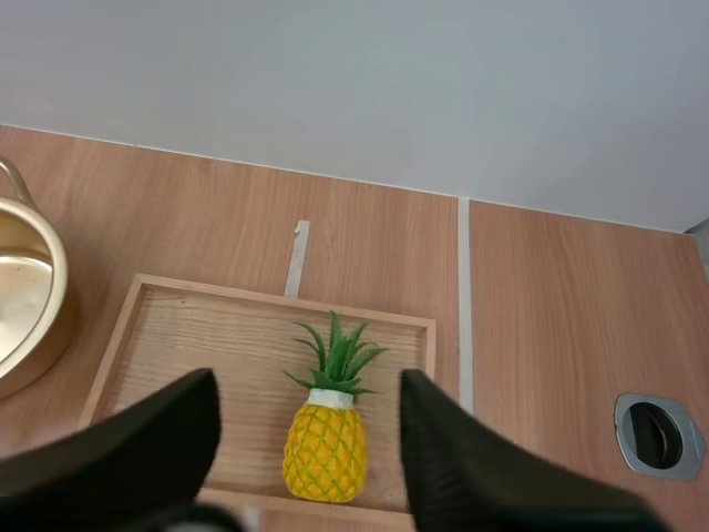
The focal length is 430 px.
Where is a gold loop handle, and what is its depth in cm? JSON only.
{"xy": [11, 171], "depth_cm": 32.1}
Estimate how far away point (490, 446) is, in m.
0.077
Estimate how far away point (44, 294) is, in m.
0.362
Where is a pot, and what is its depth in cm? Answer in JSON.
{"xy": [38, 254], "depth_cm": 37.0}
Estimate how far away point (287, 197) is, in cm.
43.9
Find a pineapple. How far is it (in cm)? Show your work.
Position in the image: (326, 446)
Endpoints: (313, 500), (341, 328)
Size in pixels = √((341 - 313)² + (500 - 328)²) = 174 px
True size ≈ 11.6 cm
Distance = focal length × true size / size in pixels = 430 × 11.6 / 174 = 28.7 cm
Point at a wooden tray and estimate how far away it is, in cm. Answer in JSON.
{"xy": [178, 327], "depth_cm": 36.1}
